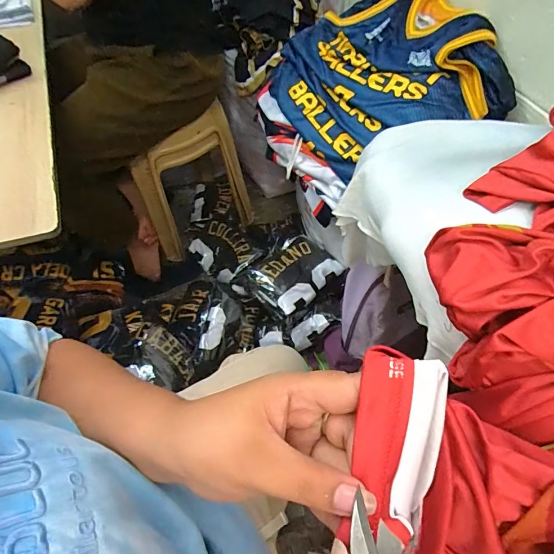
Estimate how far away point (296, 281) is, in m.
1.034
